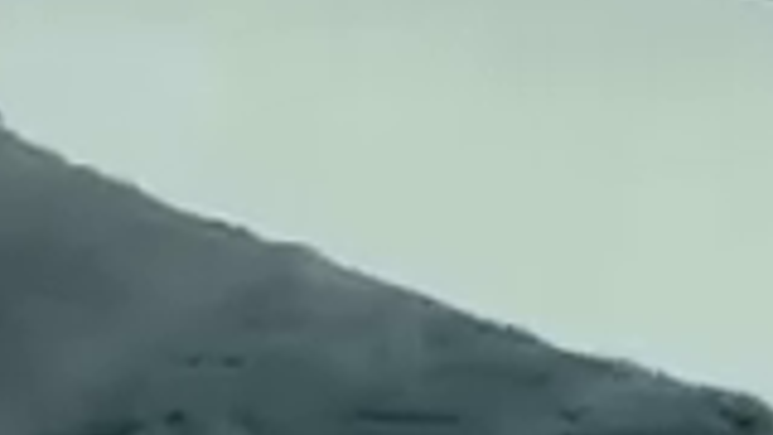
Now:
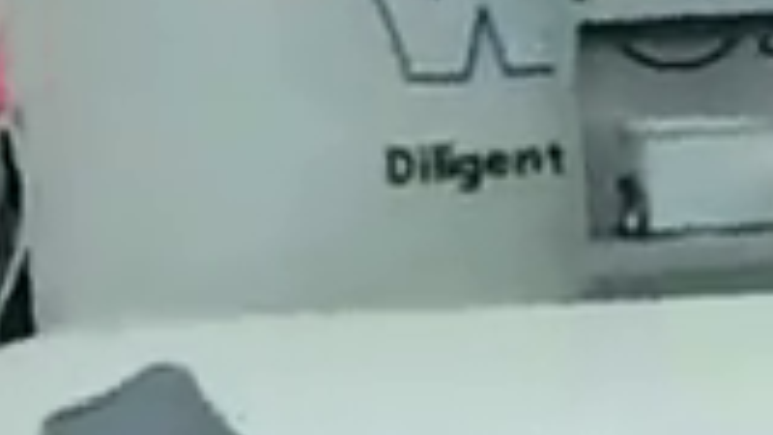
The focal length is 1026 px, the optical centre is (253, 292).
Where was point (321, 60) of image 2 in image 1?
out of view
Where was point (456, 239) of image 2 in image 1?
out of view
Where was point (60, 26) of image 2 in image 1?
out of view
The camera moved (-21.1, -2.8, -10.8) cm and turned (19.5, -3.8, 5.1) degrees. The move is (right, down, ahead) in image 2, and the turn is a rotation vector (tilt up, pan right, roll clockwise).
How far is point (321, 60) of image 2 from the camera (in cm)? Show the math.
Match in image 1: out of view, so can't triangulate
Estimated depth: about 297.7 cm
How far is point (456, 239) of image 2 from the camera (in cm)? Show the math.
Match in image 1: out of view, so can't triangulate
Estimated depth: about 292.8 cm
